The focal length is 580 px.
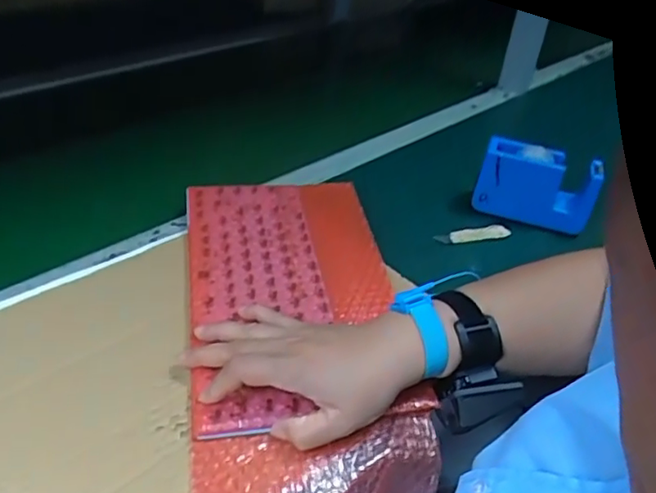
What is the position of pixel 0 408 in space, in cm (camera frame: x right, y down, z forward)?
(-23.8, 11.7, 42.2)

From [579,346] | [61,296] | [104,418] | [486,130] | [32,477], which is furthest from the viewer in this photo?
[486,130]

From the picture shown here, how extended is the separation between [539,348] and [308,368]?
19.4 centimetres

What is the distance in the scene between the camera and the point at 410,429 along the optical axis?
44.7 cm

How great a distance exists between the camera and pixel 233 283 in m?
0.529

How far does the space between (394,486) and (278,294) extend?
0.630 ft

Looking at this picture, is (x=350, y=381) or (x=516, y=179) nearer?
(x=350, y=381)

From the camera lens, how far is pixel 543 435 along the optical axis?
12.56 inches

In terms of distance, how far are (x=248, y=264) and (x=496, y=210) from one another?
312 mm

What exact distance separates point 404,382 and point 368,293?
130 millimetres

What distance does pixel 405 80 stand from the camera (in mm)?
1531

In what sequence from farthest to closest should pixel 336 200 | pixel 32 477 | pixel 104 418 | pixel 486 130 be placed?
pixel 486 130, pixel 336 200, pixel 104 418, pixel 32 477

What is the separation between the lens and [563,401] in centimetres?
34.2

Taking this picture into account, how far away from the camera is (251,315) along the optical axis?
485 mm

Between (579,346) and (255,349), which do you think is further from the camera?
(579,346)

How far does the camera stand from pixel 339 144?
5.673ft

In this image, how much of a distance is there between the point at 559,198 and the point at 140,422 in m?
0.515

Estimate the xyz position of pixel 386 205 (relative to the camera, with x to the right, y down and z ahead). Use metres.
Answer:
(0.070, -0.049, 0.695)

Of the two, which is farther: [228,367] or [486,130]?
[486,130]

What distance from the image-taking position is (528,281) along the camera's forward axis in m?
0.500

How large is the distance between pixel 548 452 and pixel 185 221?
1.430ft

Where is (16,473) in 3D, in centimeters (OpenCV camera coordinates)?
(-20.6, 15.0, 38.4)

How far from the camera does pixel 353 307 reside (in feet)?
1.726
